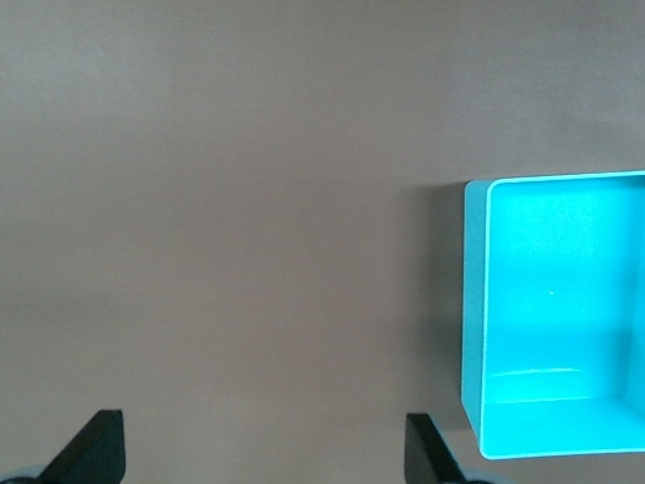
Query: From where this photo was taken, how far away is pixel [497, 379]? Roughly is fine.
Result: 25 inches.
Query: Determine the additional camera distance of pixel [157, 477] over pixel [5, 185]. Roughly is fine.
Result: 4 inches.
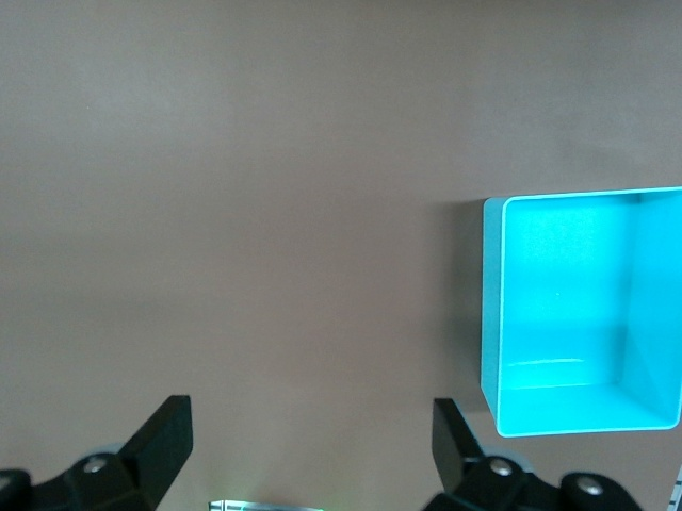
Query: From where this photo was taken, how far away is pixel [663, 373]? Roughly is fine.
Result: 22 inches.
